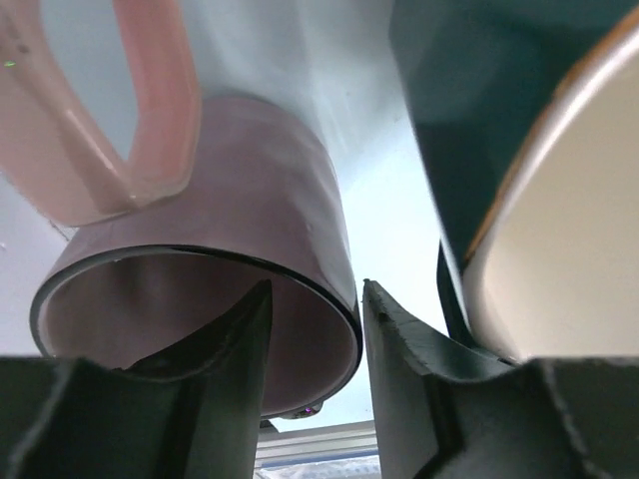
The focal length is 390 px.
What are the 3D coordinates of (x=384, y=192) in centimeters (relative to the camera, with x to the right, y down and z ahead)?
(2.8, -2.3, 17.8)

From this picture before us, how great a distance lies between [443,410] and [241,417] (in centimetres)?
5.5

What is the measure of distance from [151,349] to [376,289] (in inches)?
3.20

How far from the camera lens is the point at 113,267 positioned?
5.07 inches

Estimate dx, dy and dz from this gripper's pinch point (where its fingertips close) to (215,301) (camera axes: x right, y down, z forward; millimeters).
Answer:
(-44, 8, 17)

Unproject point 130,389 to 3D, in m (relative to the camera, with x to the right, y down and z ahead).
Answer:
(-0.022, 0.016, 0.043)

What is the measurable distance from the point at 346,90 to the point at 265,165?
0.176ft

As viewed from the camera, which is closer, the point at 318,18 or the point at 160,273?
the point at 318,18

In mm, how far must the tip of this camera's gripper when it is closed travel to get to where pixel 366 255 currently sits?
64

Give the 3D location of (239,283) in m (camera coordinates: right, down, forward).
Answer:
(-0.038, 0.019, 0.178)

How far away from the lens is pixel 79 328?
0.363ft

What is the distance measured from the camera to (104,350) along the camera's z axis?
120mm

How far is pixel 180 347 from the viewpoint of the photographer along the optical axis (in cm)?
8.6

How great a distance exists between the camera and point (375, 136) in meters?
0.159

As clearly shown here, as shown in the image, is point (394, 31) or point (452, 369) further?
point (394, 31)

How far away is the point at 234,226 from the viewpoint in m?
0.089

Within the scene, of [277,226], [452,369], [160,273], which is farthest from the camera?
[160,273]

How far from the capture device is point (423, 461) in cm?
6.9

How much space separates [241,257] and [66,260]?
0.041 meters

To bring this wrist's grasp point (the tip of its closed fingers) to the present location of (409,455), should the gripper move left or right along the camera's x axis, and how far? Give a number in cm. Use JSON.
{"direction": "right", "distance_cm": 1.8}

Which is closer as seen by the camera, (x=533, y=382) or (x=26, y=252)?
(x=533, y=382)

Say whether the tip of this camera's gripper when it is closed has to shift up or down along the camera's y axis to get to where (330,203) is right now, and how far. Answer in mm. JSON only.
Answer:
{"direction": "up", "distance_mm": 31}

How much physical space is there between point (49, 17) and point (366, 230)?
5.78 inches

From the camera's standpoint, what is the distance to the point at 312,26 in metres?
0.130

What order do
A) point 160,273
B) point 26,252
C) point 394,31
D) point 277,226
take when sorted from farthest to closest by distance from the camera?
point 26,252 → point 160,273 → point 394,31 → point 277,226

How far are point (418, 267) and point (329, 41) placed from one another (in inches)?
5.01

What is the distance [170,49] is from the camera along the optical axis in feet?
0.272
